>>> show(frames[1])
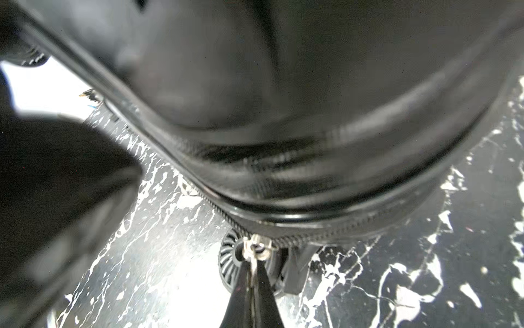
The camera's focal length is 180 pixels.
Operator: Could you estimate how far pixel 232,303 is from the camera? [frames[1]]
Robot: 6.5 centimetres
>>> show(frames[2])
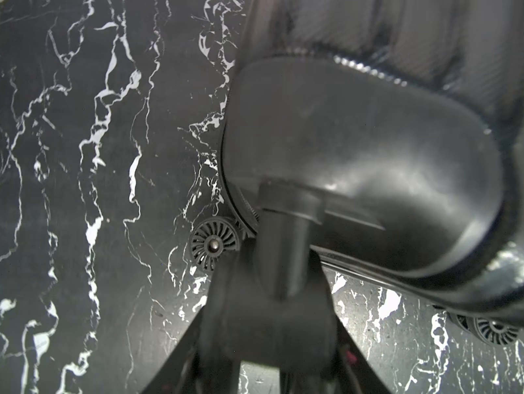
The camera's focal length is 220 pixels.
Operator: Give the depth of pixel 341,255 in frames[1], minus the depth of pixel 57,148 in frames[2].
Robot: -8.9 centimetres
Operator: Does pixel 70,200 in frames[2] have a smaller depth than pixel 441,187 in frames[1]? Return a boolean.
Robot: False
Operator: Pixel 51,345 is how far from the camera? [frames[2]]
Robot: 22.2 centimetres
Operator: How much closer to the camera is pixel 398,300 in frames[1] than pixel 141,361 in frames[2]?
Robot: 10.9 centimetres
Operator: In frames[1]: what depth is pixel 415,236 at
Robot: 13.4 centimetres
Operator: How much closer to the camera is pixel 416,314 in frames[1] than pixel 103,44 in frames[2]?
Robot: 12.9 centimetres
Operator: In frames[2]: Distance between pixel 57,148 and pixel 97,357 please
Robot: 20.5 centimetres
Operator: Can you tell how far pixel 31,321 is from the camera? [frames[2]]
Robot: 22.1 centimetres
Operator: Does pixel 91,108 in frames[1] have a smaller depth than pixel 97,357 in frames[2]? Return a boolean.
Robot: False
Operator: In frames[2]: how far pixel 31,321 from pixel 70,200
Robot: 11.5 centimetres
